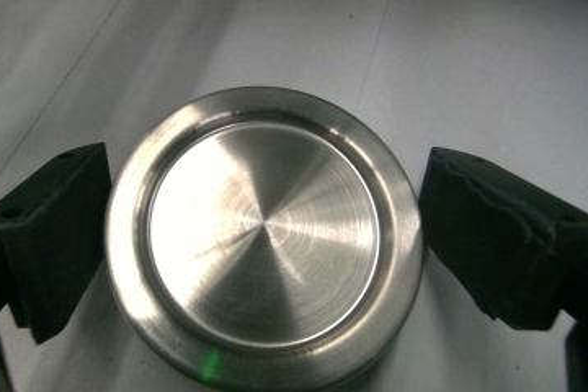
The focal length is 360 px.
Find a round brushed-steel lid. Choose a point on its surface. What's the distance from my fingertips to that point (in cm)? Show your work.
Where the fingertips would meet: pixel (259, 180), depth: about 10.8 cm
Round brushed-steel lid: pixel (263, 229), depth: about 7.9 cm
Ahead = object depth - fingertip depth = 7.9 - 10.8 = -2.9 cm
Right of the fingertips: about 0.0 cm
Down from the fingertips: about 1.2 cm
Distance = sqrt(ahead^2 + right^2 + down^2) = sqrt((-2.9)^2 + 0.0^2 + 1.2^2) = 3.1 cm
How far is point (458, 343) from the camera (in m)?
0.091
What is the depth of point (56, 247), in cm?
6.7
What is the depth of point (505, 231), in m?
0.065
